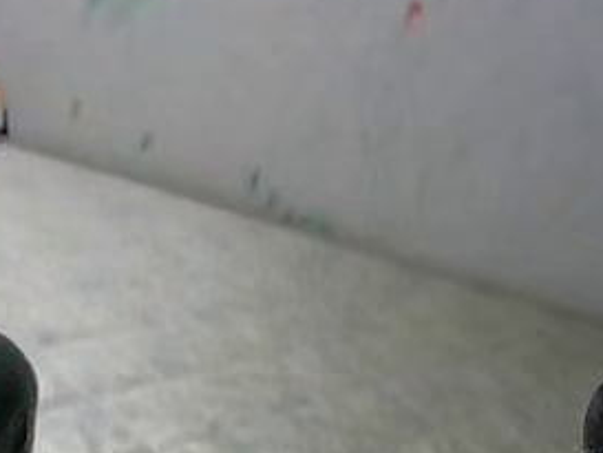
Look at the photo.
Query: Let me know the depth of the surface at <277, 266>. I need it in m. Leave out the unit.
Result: 1.321
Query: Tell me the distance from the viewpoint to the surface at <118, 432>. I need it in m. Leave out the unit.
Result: 0.797
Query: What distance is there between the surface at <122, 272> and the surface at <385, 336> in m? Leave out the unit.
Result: 0.367
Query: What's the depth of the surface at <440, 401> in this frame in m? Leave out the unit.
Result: 1.098
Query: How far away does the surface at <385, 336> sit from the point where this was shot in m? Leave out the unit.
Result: 1.223
